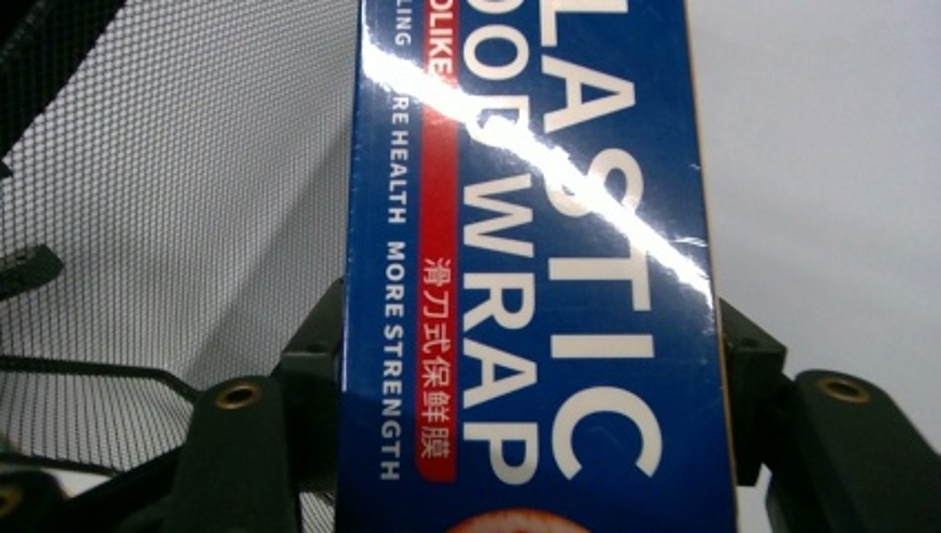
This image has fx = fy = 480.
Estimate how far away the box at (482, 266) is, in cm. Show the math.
Actual span ≈ 5.3 cm
Opposite edges: (347, 266), (711, 266)
Apparent span = 711 - 347 = 364 px
Depth = focal length * actual span / apparent span = 480 * 5.3 / 364 = 7.0 cm
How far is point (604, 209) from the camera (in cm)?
7.1
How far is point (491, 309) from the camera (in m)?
0.07
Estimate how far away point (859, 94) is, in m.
0.27
